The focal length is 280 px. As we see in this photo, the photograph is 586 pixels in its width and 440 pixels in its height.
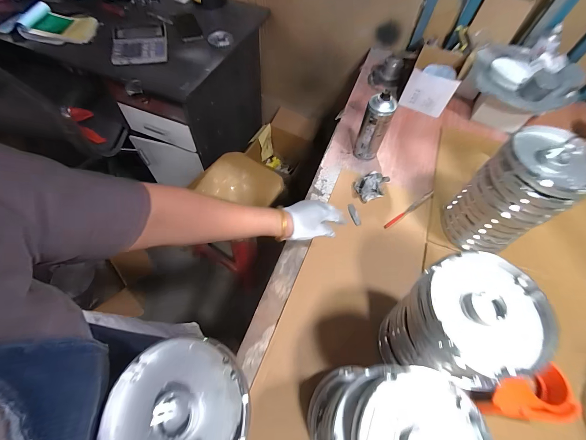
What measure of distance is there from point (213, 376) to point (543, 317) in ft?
1.247

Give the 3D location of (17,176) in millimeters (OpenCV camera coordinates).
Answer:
(-201, -32, 201)

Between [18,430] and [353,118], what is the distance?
813 mm

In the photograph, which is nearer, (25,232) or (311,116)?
(25,232)

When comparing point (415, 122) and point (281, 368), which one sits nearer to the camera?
point (281, 368)

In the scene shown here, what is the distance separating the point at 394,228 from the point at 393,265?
9.0cm

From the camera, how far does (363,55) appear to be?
1.009 metres

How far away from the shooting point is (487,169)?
50.0 cm

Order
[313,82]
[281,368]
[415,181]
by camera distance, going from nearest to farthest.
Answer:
[281,368]
[415,181]
[313,82]

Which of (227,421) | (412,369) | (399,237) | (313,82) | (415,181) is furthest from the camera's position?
(313,82)

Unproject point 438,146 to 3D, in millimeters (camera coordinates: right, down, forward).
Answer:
(399, -201, 755)

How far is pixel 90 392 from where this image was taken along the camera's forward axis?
0.721ft

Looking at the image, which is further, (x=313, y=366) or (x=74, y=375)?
(x=313, y=366)

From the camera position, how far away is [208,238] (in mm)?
404

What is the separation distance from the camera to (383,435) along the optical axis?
287 millimetres

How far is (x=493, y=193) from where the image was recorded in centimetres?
49.3

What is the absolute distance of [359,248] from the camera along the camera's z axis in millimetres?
596

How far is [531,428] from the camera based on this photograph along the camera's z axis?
453 millimetres

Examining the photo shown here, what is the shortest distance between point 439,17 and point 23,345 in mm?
1200

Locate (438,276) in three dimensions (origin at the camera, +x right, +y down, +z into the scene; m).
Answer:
(0.187, 0.073, 0.354)

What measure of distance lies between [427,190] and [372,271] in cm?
26.8

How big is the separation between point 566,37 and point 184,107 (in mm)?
1184

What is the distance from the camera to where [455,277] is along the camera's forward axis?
0.346m
